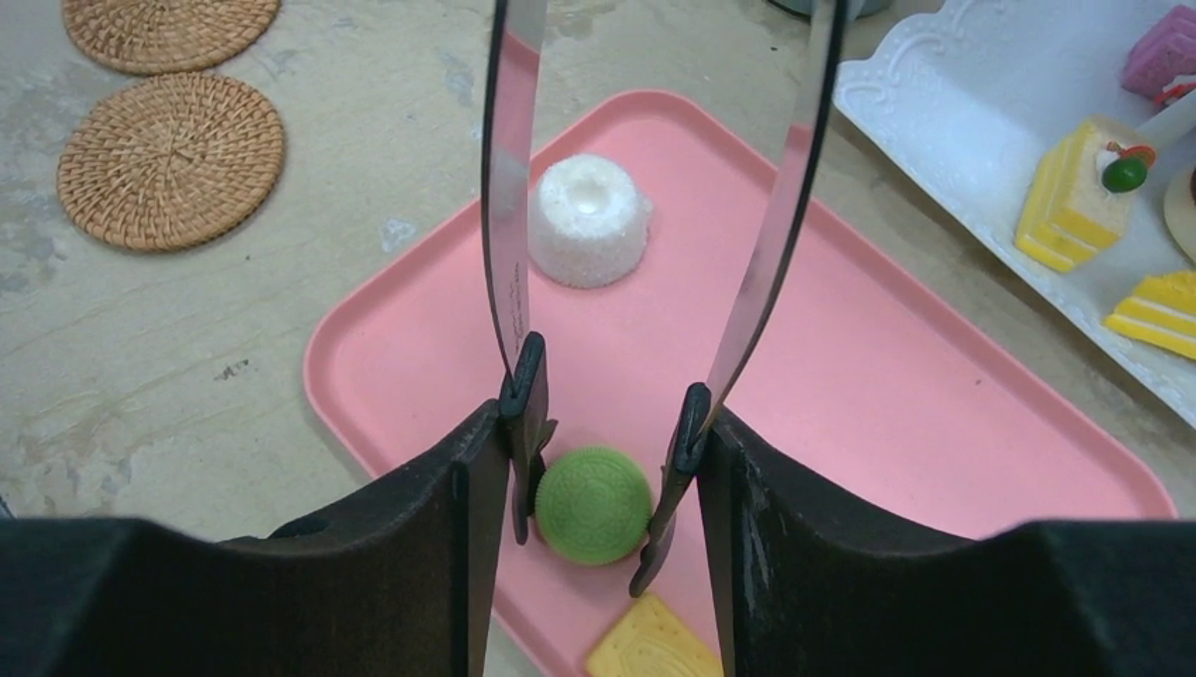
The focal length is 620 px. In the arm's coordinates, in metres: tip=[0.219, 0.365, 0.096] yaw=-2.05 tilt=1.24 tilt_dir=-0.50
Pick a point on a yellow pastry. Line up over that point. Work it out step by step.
Yellow pastry: at (1152, 316)
Spot straight below the gripper: (594, 446)
Error right in the image: about 0.238 m
Error up in the image: about 0.064 m
Image right, in the arm's axes = (cos(yaw), sin(yaw)) = (cos(-2.05), sin(-2.05)) = (-0.461, -0.887)
Image up, in the arm's axes = (-sin(yaw), cos(yaw)) = (0.887, -0.461)
Move = error right * image right + error up * image up = 0.238 * (-0.461, -0.887) + 0.064 * (0.887, -0.461) = (-0.053, -0.241) m
New position = tip + move = (0.219, 0.365) + (-0.053, -0.241) = (0.166, 0.124) m
Distance to move = sqrt((-0.053)^2 + (-0.241)^2) = 0.247 m
Lined up before moving (within 0.02 m)? 0.247 >= 0.02, so no
